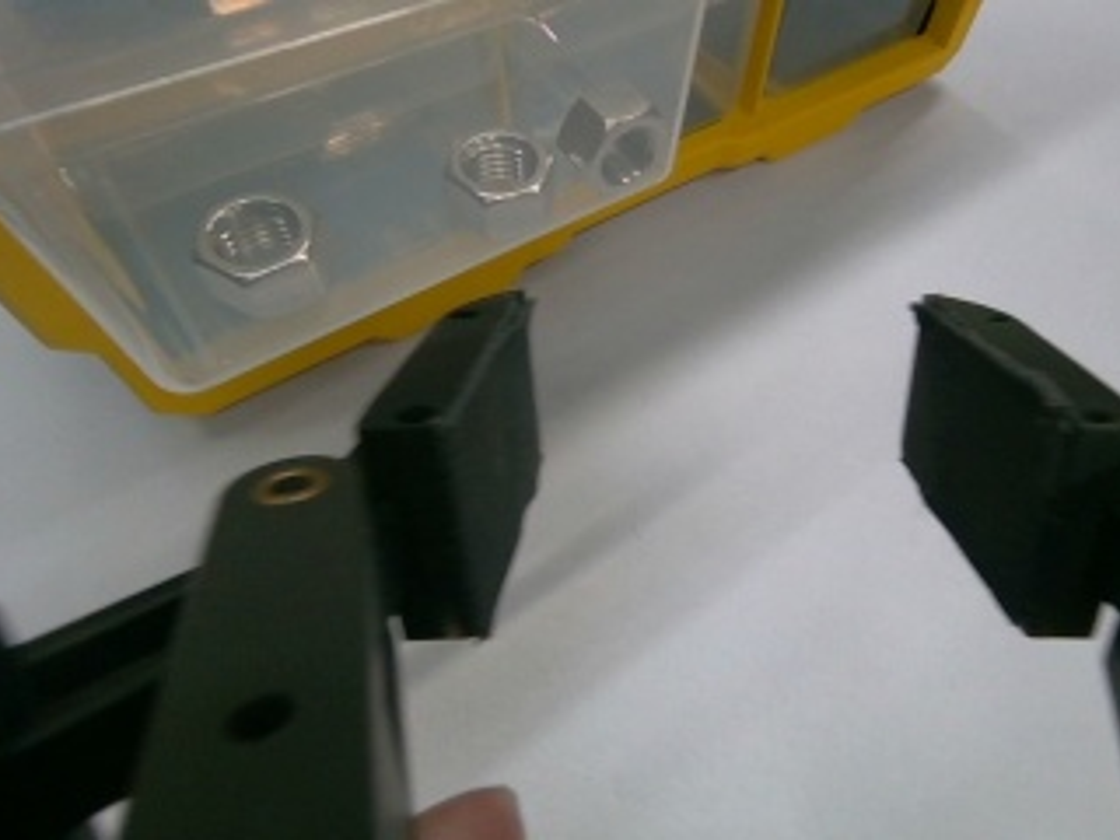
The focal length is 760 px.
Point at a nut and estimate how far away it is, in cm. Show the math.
Pixel: (502, 162)
Edges: (500, 131), (500, 236)
Size in pixels = 236 - 131 = 105 px
Real size: about 2.1 cm
Depth = focal length * real size / size in pixels = 760 * 2.1 / 105 = 15.2 cm
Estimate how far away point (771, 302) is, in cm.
31.4
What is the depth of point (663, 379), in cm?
28.8
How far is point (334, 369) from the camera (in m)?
0.274
